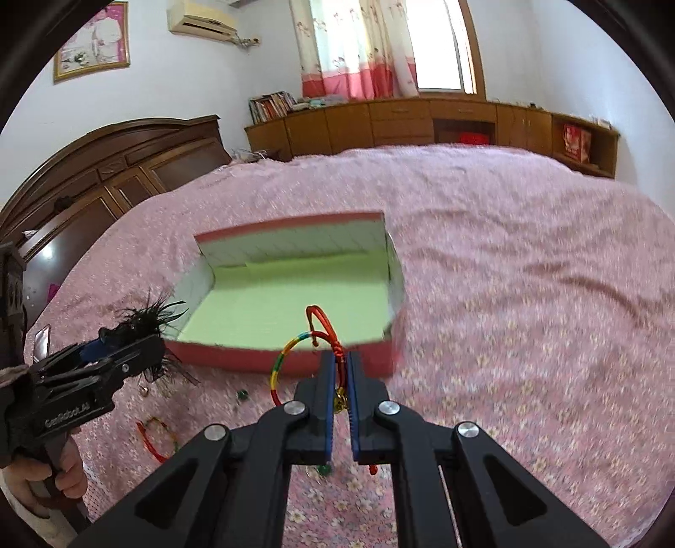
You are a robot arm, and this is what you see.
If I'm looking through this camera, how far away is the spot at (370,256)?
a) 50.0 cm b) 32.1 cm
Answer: b
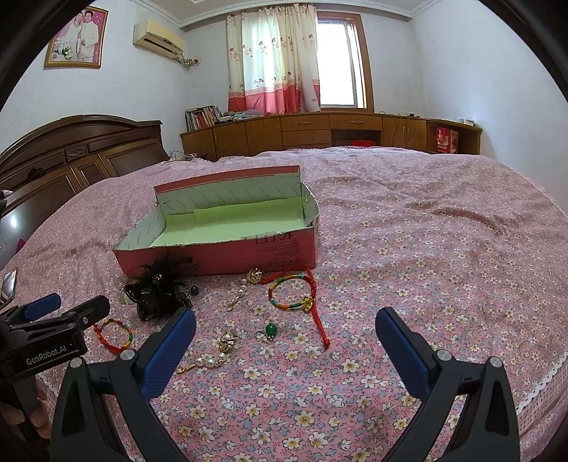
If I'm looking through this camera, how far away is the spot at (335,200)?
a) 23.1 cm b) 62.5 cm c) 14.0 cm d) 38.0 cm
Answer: d
